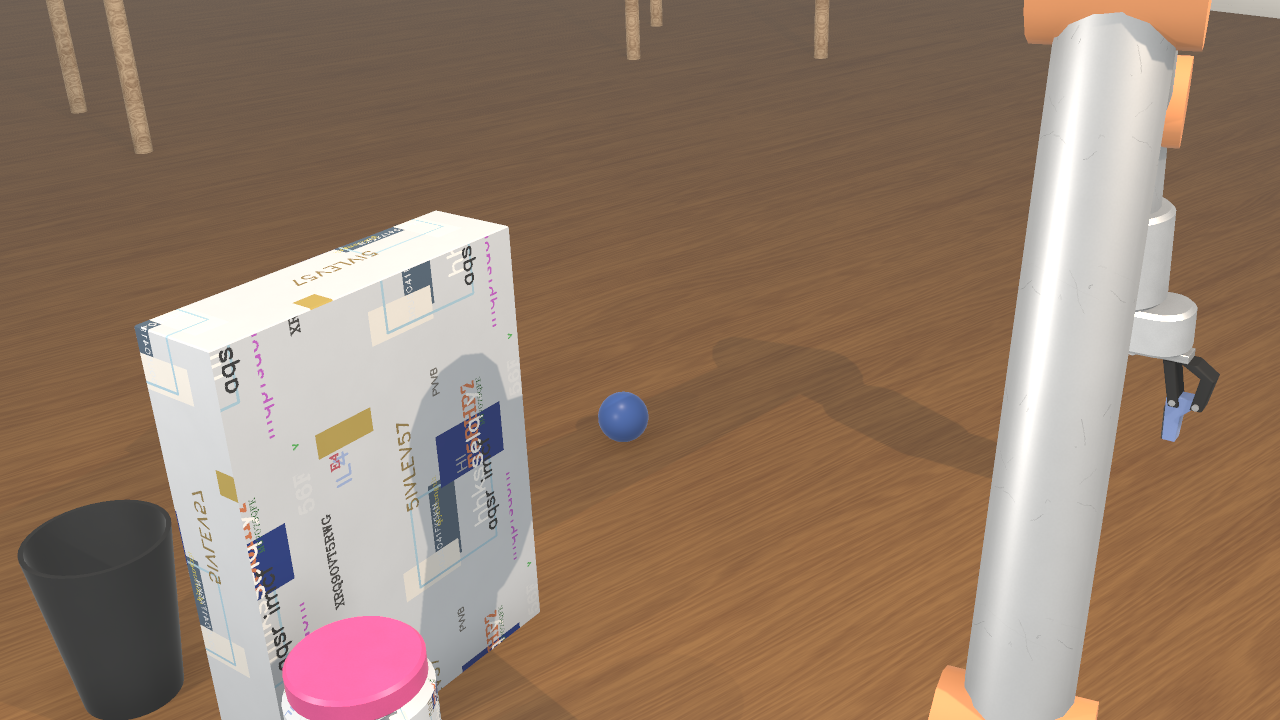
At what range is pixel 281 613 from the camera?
652 mm

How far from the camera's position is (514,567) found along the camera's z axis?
31.90 inches

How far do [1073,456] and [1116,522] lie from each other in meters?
0.509

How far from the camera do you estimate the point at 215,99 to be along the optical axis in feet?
7.660

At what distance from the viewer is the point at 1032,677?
1.563 feet

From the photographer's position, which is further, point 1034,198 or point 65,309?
point 65,309

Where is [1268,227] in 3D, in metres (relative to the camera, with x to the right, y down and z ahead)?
(0.757, -0.160, 1.498)

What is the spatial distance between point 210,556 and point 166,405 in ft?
0.283

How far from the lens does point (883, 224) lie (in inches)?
61.23

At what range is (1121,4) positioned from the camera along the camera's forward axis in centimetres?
43.1

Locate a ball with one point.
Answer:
[623,416]

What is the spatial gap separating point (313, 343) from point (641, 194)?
1.109 meters

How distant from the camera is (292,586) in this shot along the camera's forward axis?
2.146ft

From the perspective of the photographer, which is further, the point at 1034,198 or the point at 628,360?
the point at 628,360

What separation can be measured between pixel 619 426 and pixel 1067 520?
600 mm

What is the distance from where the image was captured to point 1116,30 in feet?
1.422

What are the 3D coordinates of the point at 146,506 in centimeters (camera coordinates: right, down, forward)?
(-30.7, 9.1, 77.3)

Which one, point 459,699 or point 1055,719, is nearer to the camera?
point 1055,719
